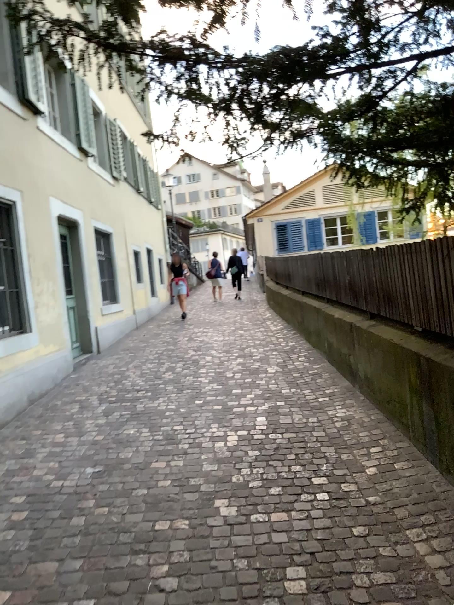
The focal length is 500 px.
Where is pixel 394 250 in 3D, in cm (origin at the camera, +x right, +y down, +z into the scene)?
(122, -33, 362)

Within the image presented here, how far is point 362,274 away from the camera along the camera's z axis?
450cm

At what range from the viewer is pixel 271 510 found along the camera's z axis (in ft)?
9.26

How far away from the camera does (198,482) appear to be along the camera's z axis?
10.6 feet

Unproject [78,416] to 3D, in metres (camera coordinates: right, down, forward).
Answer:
(-1.39, 1.13, 4.74)

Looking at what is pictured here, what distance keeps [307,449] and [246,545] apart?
122 centimetres

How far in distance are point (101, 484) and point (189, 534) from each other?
0.90 meters

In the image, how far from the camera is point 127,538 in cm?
265

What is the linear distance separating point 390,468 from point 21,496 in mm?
2341

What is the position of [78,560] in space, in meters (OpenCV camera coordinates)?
(-0.73, 1.31, 2.49)

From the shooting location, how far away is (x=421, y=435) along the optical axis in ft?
10.8

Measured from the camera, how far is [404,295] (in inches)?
141

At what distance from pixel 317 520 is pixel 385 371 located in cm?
161

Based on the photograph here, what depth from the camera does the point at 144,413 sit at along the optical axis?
4.71m

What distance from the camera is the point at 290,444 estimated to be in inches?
147

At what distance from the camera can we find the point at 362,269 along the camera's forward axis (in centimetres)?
448

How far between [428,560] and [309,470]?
1055mm
